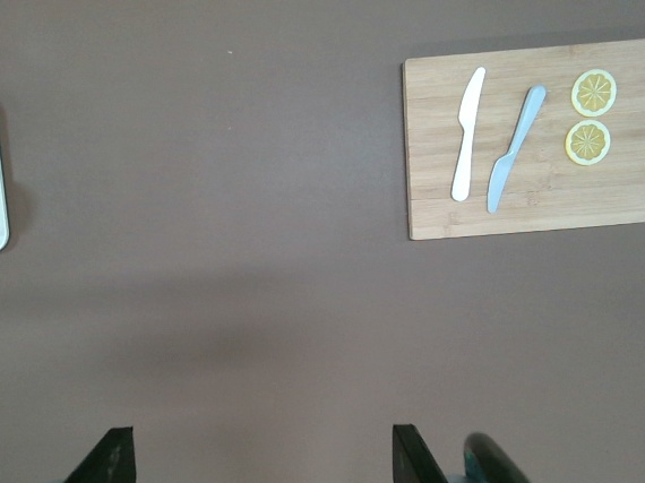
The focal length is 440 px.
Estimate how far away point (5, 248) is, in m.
0.620
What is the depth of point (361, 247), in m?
0.617
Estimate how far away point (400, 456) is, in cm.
13.6
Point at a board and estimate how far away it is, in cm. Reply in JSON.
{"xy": [437, 204], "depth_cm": 59.7}
